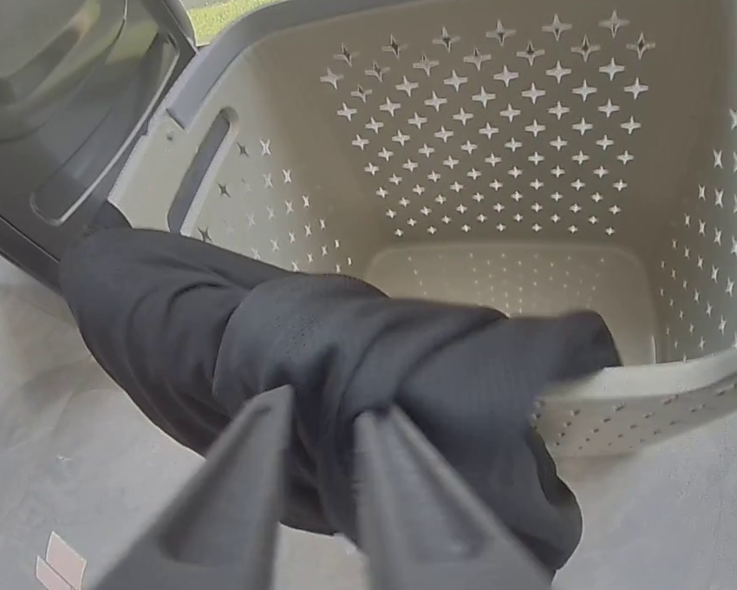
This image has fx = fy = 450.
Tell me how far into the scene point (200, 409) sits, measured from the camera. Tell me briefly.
It's about 16.6 cm away.
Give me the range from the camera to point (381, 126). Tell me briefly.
About 38.8 cm from the camera.
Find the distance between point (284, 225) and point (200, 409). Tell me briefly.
I get 25.7 cm.
